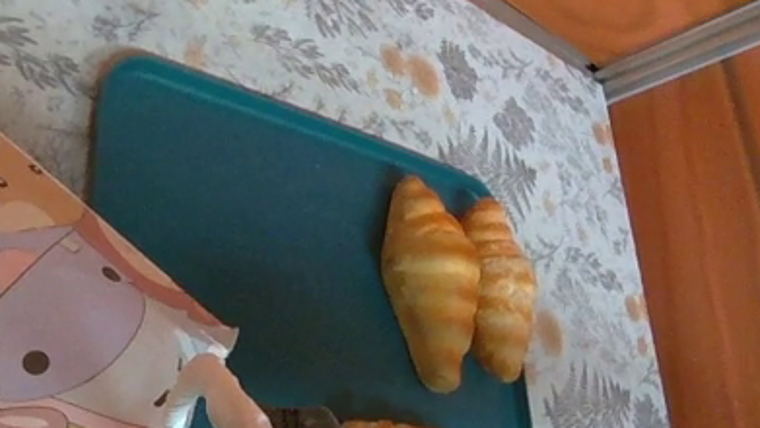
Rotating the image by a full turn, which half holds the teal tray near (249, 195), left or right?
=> Left
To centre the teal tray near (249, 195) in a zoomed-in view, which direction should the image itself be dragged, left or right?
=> Right
